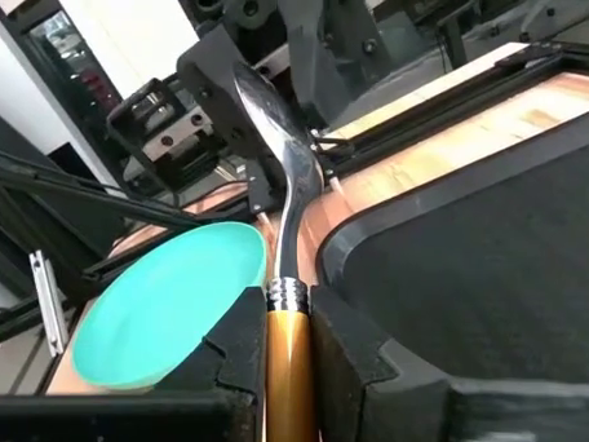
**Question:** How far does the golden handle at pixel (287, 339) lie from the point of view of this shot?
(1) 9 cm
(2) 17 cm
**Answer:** 1

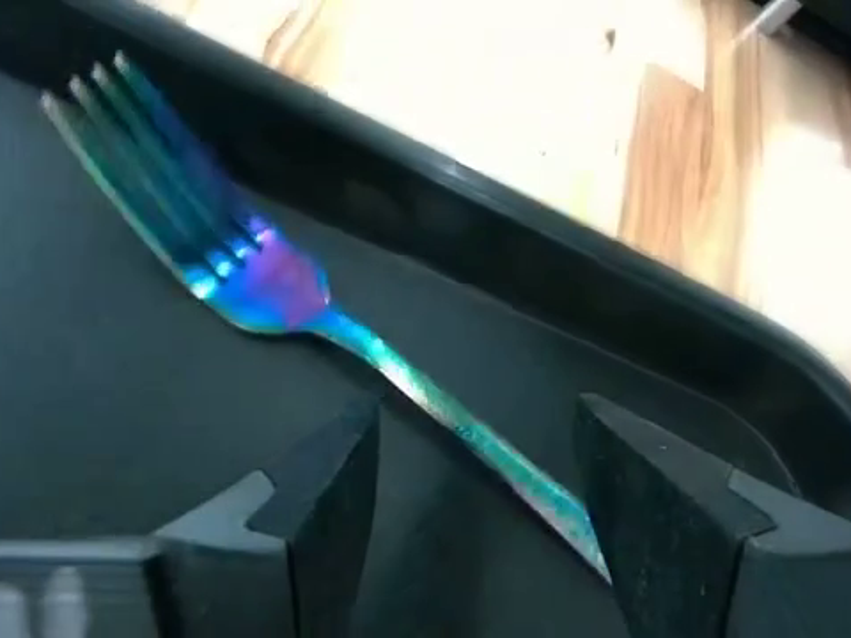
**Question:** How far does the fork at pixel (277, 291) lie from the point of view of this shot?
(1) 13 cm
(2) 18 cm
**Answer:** 1

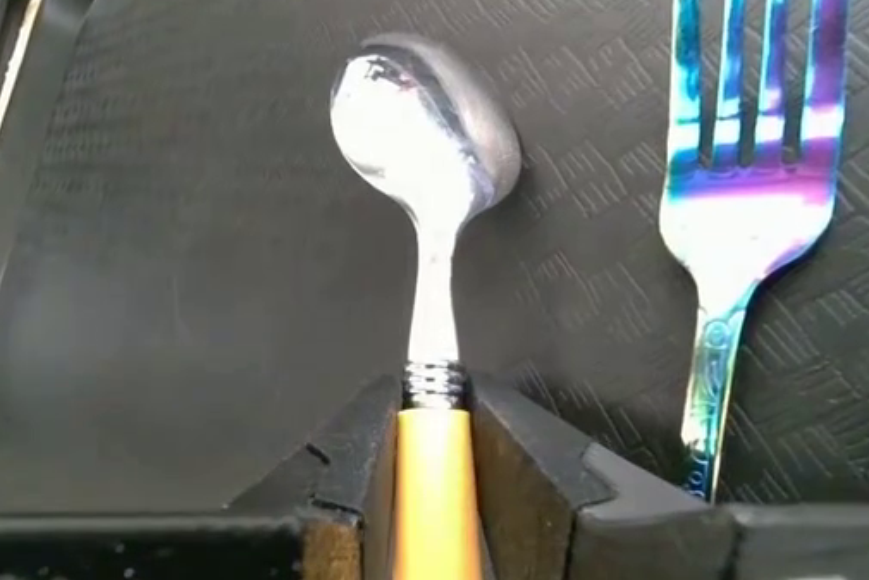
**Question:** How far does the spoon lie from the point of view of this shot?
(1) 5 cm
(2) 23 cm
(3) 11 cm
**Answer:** 3

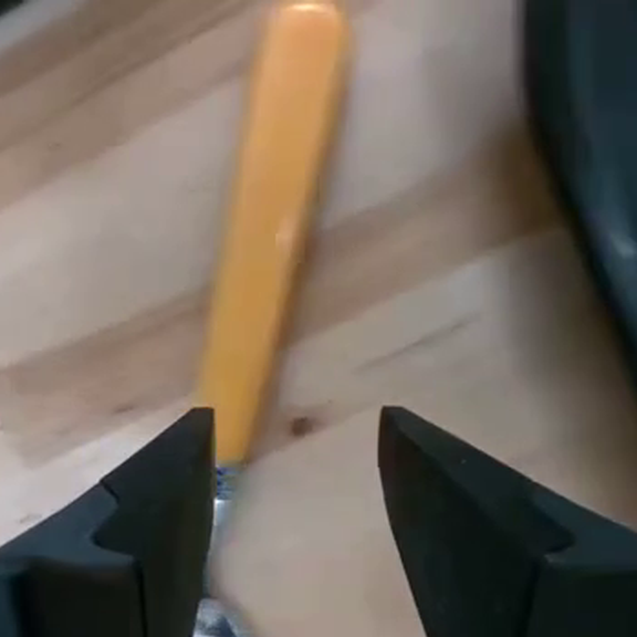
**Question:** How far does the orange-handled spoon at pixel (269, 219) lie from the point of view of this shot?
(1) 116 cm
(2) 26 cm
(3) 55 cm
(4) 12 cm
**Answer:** 4

